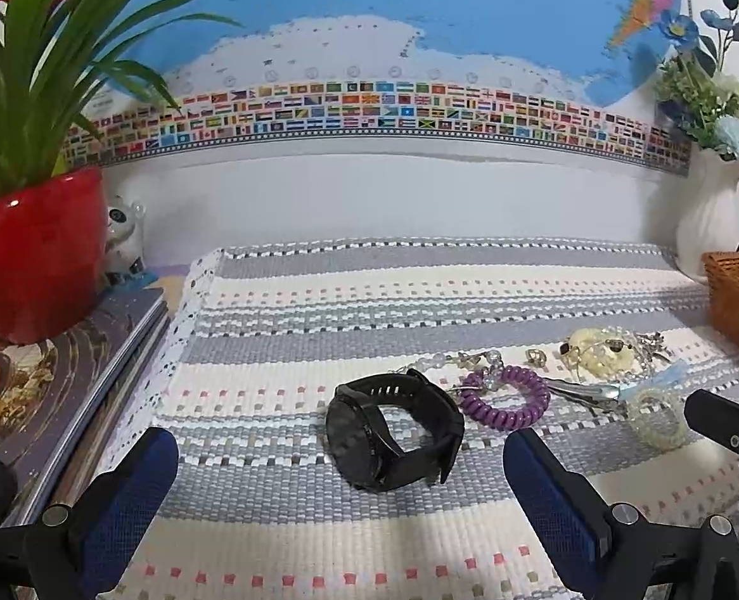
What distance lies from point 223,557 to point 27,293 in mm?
218

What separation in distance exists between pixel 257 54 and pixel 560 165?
353 mm

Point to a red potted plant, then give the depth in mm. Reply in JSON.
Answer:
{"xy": [23, 251], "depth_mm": 179}

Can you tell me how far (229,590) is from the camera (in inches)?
4.73

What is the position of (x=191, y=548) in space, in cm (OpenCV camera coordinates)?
(-7.8, 11.1, 13.5)

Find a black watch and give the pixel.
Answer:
(394, 431)

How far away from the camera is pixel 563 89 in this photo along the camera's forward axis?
35.9cm

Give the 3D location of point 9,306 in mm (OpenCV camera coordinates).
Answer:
(-251, 1, 187)

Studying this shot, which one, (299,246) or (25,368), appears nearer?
(25,368)

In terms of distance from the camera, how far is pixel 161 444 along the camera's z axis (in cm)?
8.8

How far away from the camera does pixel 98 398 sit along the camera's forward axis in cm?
18.7

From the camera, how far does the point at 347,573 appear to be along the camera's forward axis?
133mm

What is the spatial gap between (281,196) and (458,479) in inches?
12.80

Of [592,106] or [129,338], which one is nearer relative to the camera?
[129,338]

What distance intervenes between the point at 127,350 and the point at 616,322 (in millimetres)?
395

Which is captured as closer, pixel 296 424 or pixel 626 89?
pixel 296 424

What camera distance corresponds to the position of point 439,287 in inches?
13.51

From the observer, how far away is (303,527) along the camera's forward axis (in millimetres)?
152

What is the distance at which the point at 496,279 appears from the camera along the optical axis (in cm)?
35.8
